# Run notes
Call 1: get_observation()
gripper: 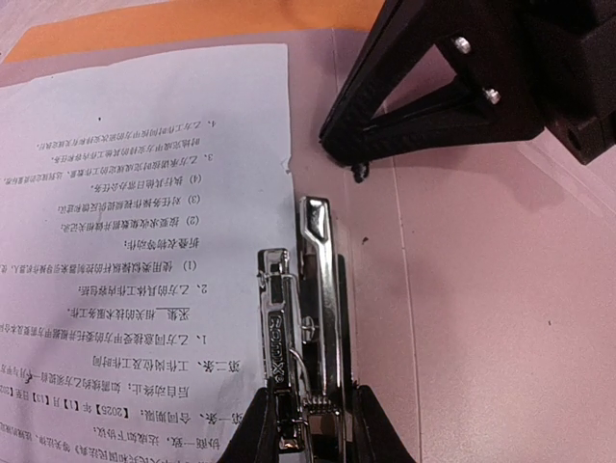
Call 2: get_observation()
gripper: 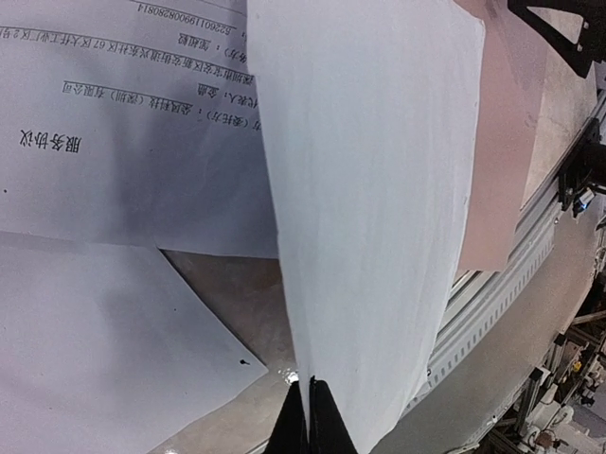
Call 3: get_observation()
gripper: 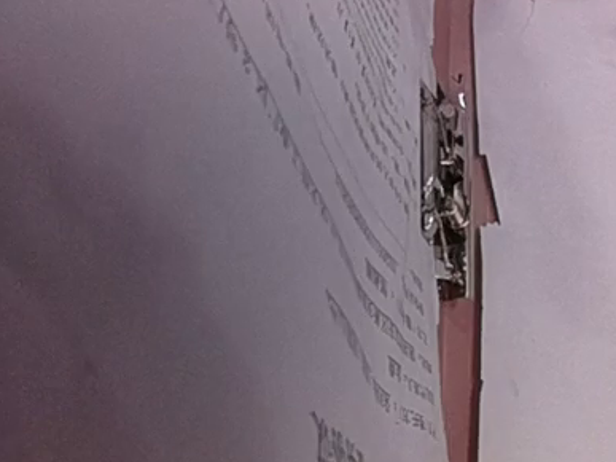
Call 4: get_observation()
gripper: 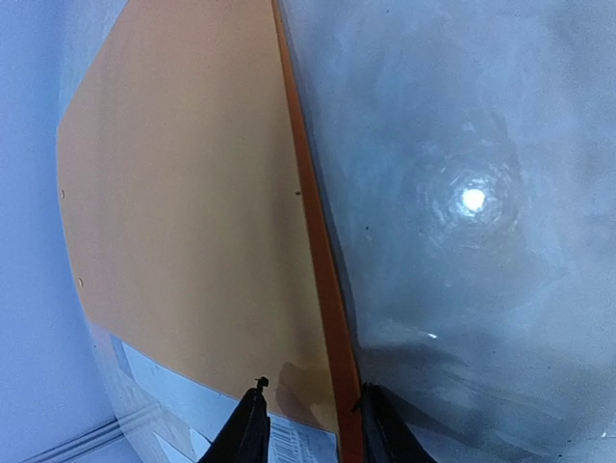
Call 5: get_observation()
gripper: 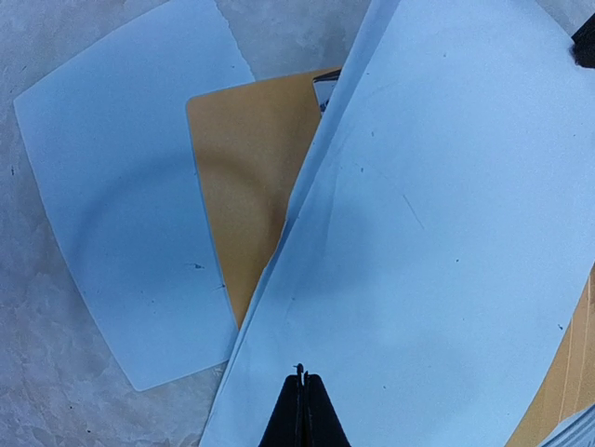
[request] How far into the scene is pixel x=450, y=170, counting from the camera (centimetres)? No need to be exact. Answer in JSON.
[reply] {"estimate_cm": 16}
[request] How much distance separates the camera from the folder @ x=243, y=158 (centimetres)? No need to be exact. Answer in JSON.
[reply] {"estimate_cm": 17}
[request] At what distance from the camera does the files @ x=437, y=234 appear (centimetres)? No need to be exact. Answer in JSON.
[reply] {"estimate_cm": 16}
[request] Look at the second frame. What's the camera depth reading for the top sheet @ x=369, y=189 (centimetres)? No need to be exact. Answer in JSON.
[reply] {"estimate_cm": 18}
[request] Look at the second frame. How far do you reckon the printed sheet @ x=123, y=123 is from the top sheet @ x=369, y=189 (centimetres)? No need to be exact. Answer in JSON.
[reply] {"estimate_cm": 13}
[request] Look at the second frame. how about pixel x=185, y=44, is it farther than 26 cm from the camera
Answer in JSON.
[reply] {"estimate": false}
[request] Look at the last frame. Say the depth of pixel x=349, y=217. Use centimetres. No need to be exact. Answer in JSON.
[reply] {"estimate_cm": 16}
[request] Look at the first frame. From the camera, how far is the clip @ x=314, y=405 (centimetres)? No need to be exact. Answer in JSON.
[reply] {"estimate_cm": 9}
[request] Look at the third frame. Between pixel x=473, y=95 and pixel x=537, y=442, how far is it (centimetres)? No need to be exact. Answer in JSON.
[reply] {"estimate_cm": 16}
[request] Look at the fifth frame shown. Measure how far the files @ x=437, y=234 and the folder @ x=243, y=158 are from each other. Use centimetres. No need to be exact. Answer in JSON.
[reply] {"estimate_cm": 11}
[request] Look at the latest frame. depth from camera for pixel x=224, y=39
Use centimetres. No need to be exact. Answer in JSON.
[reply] {"estimate_cm": 16}
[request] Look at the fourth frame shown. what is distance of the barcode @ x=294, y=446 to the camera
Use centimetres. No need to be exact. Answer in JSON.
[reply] {"estimate_cm": 12}
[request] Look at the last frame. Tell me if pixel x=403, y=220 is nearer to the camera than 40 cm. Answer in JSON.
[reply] {"estimate": true}
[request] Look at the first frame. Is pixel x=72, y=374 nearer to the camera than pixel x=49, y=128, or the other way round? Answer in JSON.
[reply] {"estimate": "pixel x=72, y=374"}
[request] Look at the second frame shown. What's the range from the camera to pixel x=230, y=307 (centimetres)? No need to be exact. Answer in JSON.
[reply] {"estimate_cm": 18}
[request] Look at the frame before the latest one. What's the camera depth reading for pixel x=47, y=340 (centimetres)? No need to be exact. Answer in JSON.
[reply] {"estimate_cm": 43}
